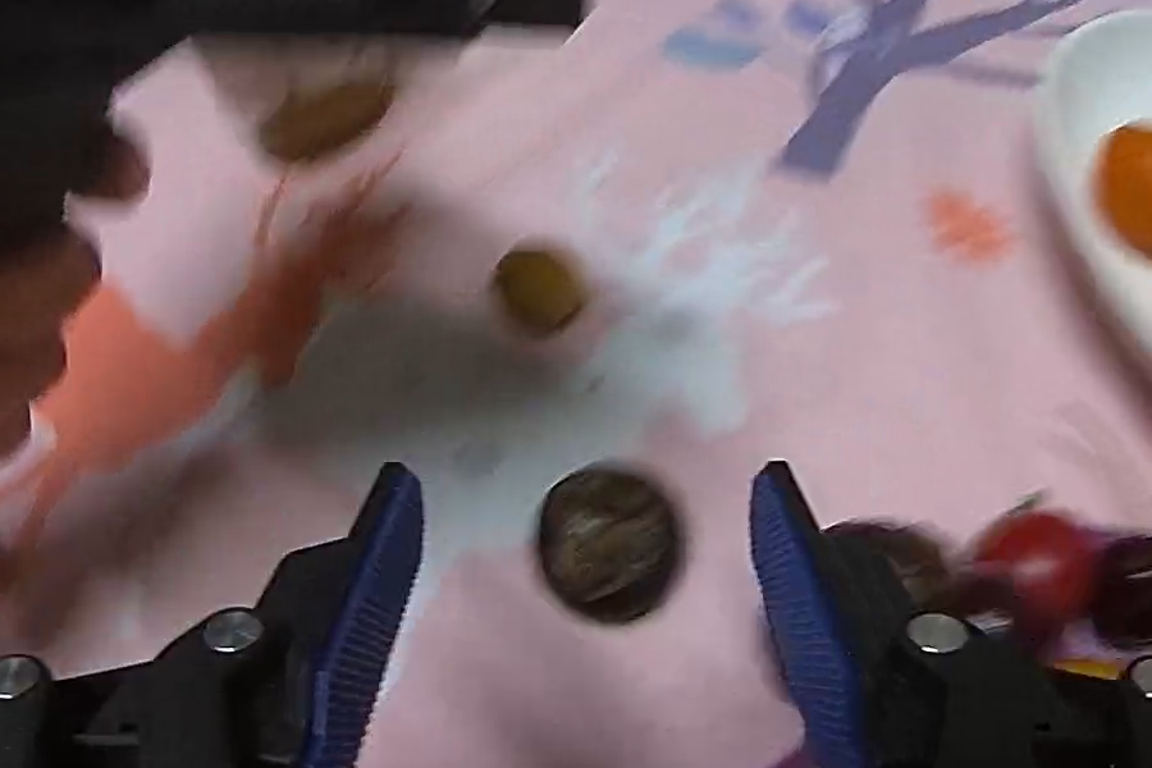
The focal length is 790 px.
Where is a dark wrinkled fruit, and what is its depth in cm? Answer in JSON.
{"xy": [609, 542], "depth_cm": 16.4}
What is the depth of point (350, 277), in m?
0.256
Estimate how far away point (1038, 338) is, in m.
0.199
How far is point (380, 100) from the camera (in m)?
0.324
